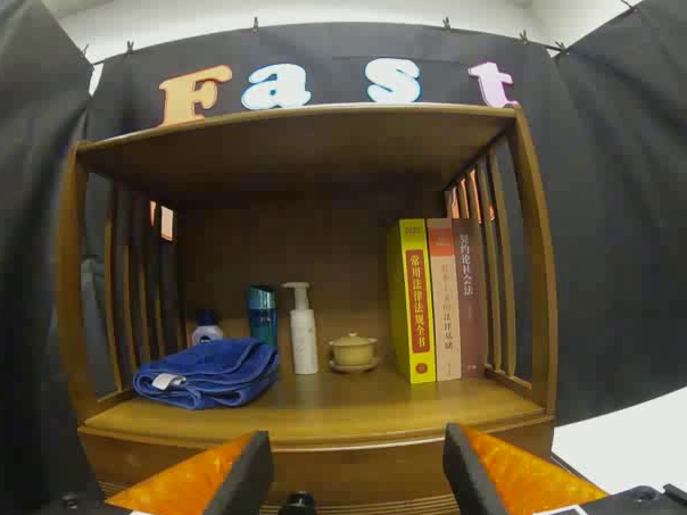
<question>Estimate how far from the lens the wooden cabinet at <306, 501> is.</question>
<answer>11.7 inches</answer>
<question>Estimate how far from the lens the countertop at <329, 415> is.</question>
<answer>16.0 inches</answer>
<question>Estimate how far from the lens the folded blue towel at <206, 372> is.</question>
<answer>18.0 inches</answer>
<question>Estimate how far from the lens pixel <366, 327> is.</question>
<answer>27.8 inches</answer>
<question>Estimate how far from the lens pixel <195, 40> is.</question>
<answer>52.7 inches</answer>
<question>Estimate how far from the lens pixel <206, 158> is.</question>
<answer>19.8 inches</answer>
